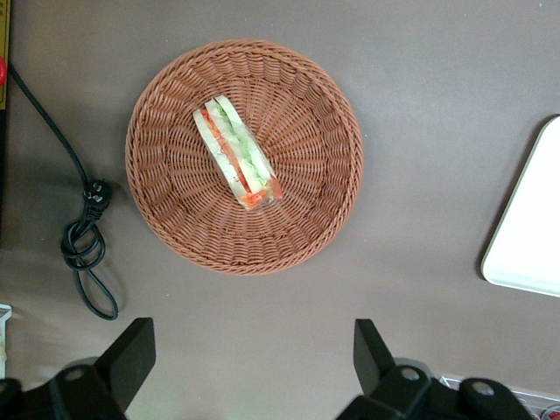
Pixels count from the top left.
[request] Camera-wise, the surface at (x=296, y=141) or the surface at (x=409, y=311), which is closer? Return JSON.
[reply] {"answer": "surface at (x=296, y=141)"}
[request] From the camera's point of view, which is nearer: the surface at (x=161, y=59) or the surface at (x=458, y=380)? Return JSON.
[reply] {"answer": "surface at (x=161, y=59)"}
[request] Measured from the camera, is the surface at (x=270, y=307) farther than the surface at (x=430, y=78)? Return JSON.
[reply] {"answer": true}
